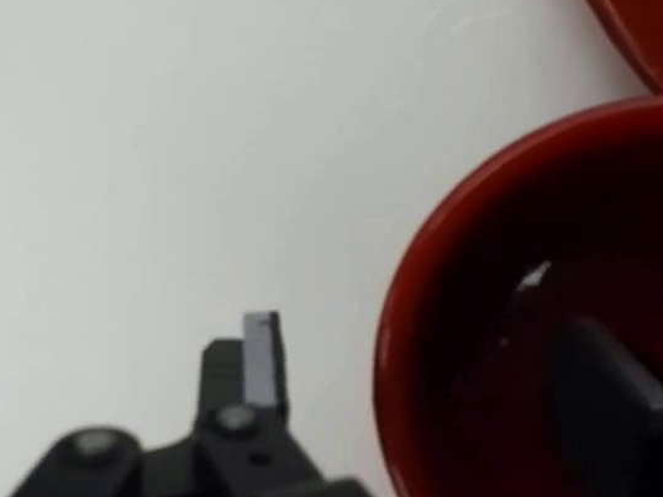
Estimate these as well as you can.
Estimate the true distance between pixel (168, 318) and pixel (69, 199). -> 44 mm
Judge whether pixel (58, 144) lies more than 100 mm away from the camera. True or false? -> True
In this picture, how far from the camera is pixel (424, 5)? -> 233 mm
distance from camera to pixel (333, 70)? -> 237 mm
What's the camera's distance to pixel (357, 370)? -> 234 mm
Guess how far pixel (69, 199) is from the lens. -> 248 mm
